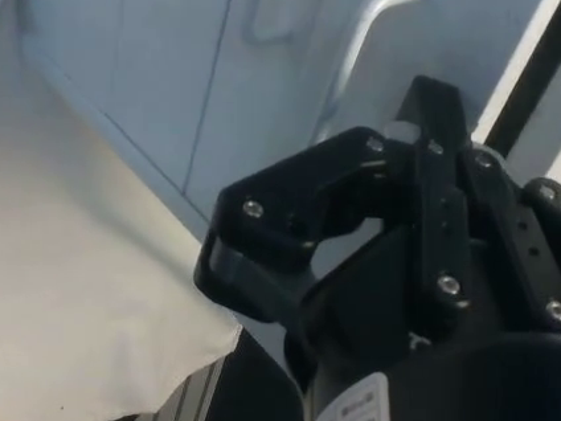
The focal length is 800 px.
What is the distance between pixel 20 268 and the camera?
2.197 feet

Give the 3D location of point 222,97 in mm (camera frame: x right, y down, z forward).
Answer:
(-27, -54, 389)

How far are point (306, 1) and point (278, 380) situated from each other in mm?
861

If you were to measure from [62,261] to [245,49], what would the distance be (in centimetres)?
39.3

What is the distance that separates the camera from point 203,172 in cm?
42.3

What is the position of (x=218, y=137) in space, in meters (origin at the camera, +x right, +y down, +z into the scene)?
(-0.030, -0.036, 0.402)

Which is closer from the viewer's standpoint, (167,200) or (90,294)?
(167,200)

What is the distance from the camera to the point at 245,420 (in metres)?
1.146

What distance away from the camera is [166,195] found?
460 millimetres

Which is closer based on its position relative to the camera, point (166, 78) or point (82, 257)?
point (166, 78)

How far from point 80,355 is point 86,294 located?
93 mm

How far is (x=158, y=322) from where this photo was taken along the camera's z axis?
0.872 meters

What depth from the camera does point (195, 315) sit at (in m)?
0.918

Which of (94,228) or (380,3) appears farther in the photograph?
(94,228)

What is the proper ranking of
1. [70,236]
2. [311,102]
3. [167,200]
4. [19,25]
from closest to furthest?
[311,102] → [167,200] → [19,25] → [70,236]

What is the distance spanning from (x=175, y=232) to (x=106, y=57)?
1.081 ft

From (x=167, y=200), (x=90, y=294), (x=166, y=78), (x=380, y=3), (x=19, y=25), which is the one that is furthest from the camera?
(x=90, y=294)

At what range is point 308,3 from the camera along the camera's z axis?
321 mm

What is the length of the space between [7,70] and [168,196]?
6.18 inches

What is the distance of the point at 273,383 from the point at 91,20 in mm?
756

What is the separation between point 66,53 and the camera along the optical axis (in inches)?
19.40

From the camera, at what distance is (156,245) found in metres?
0.770

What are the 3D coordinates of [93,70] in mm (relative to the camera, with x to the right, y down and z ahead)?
(-108, -81, 476)
